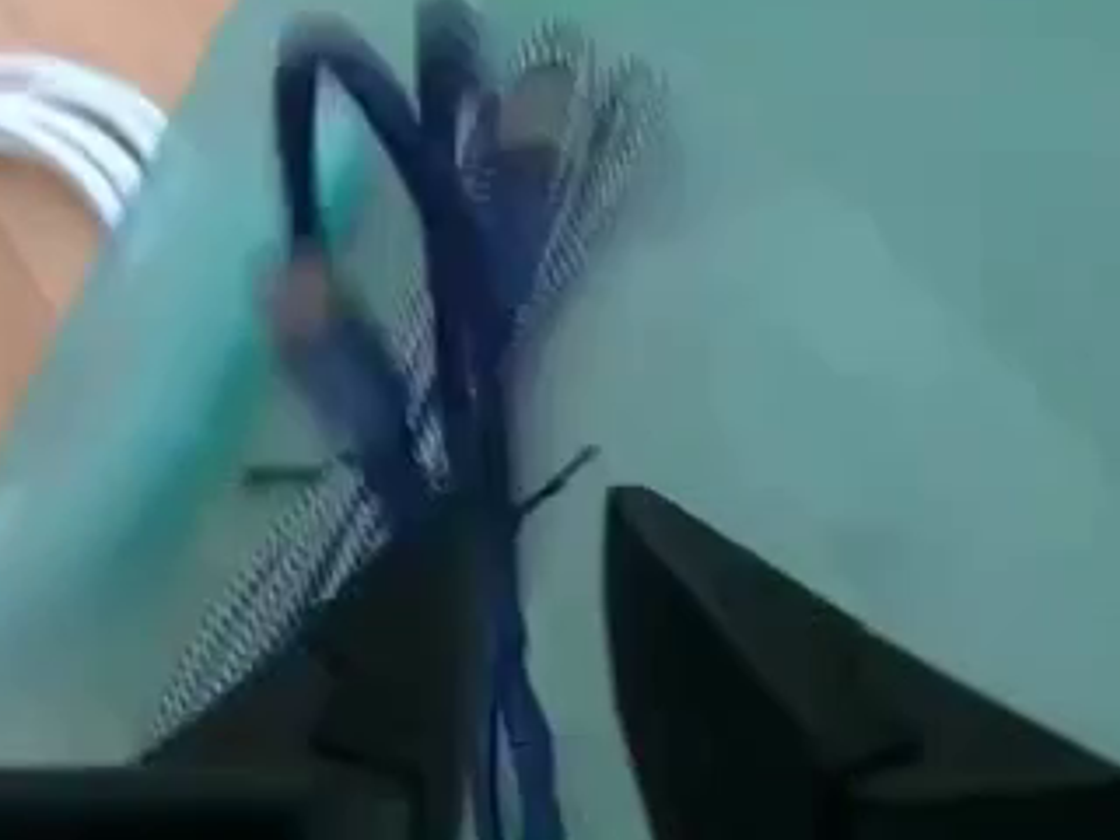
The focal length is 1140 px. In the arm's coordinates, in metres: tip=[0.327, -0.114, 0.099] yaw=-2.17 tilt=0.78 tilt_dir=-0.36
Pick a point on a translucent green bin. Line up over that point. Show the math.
Translucent green bin: at (981, 229)
Spot straight below the gripper: (616, 660)
Error right in the image ≈ 0.073 m
Error up in the image ≈ 0.078 m
Image right, in the arm's axes = (cos(yaw), sin(yaw)) = (cos(-2.17), sin(-2.17)) = (-0.564, -0.826)
Image up, in the arm's axes = (-sin(yaw), cos(yaw)) = (0.826, -0.564)
Move = error right × image right + error up × image up = 0.073 × (-0.564, -0.826) + 0.078 × (0.826, -0.564) = (0.023, -0.104) m
New position = tip + move = (0.327, -0.114) + (0.023, -0.104) = (0.350, -0.218) m
Length of the move = √(0.023² + (-0.104)²) = 0.107 m
Already lined up (within 0.02 m)? 0.107 ≥ 0.02, so no
